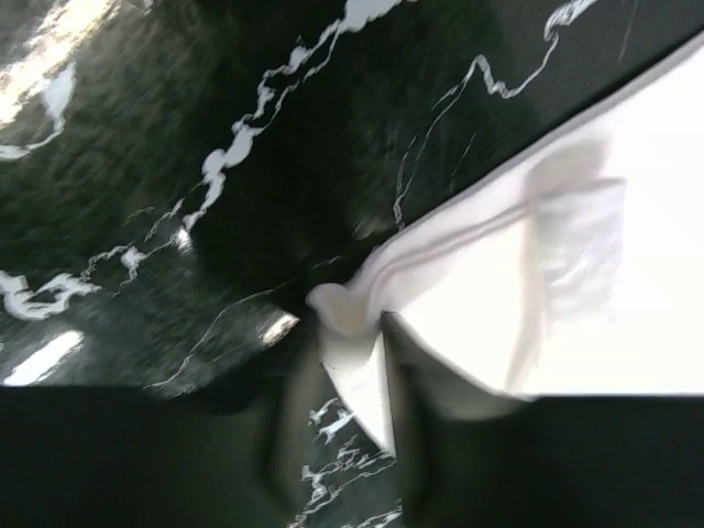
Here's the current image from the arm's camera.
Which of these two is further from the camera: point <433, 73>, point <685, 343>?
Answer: point <685, 343>
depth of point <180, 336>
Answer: 0.141 meters
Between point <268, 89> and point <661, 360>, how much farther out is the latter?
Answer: 0.112 meters
